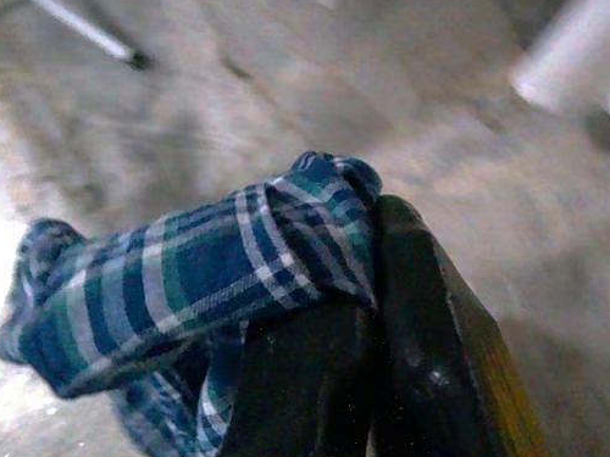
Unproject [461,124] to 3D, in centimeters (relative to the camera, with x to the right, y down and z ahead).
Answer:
(26.0, -17.2, 80.1)

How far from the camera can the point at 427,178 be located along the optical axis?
0.77m

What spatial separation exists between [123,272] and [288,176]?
0.095ft

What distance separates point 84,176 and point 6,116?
0.637ft

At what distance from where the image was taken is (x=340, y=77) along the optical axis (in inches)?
33.02

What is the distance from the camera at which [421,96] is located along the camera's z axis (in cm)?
82.0

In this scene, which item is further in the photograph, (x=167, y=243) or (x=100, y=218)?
(x=100, y=218)

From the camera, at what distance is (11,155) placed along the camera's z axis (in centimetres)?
82.5

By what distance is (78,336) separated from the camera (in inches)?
2.67

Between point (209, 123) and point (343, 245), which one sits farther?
point (209, 123)

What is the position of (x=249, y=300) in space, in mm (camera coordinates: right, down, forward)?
(-7, 9, 62)

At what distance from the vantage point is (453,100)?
81.6 cm

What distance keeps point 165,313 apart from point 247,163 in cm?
74.8

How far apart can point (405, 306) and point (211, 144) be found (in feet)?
2.58

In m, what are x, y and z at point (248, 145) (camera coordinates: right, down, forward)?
(-0.093, -0.137, 0.809)

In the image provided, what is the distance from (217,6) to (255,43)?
113 millimetres

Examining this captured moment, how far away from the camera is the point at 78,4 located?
0.92 meters

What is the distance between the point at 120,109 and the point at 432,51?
55.2 centimetres

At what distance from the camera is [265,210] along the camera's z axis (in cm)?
6.6

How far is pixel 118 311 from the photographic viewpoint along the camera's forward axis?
0.07 m

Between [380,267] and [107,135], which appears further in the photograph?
[107,135]
